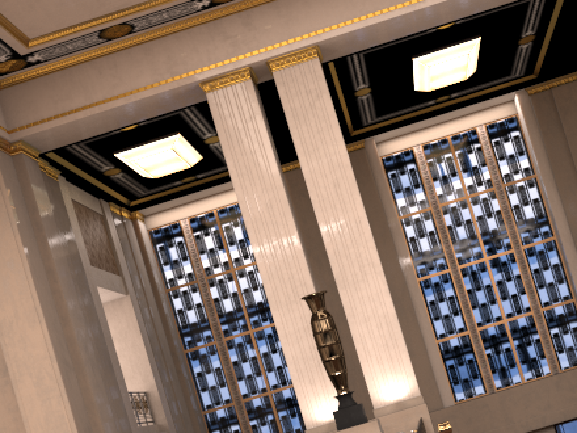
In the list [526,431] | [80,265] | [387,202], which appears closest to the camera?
[80,265]

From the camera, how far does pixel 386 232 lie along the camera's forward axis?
76.9ft

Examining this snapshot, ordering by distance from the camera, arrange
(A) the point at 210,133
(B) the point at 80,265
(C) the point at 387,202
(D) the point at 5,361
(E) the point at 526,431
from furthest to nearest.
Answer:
(C) the point at 387,202 > (E) the point at 526,431 > (A) the point at 210,133 > (B) the point at 80,265 > (D) the point at 5,361

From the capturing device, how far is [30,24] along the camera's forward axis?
16095mm

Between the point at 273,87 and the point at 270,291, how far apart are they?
3549mm

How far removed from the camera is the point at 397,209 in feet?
79.1

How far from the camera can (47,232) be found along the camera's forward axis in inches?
685

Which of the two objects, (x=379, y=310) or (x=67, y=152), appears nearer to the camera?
(x=379, y=310)

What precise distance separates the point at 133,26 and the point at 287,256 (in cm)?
387

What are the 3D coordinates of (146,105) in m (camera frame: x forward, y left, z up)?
(17.59, 2.08, 1.60)

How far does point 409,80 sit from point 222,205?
17.8 ft

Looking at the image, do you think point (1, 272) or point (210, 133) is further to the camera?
point (210, 133)

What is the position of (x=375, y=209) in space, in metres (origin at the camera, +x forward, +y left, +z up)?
(23.54, -1.77, 0.13)

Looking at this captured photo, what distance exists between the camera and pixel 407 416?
15969mm

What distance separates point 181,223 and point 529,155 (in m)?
7.36

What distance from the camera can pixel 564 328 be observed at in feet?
76.5

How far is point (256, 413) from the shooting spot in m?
23.8

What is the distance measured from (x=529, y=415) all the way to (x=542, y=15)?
7.68 metres

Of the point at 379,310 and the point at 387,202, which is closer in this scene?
the point at 379,310

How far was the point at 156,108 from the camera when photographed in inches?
703

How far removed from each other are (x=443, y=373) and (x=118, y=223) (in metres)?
7.07

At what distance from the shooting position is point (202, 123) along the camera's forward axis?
65.4 ft

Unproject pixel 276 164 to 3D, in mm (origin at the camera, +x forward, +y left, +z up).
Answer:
(17015, 171, 729)
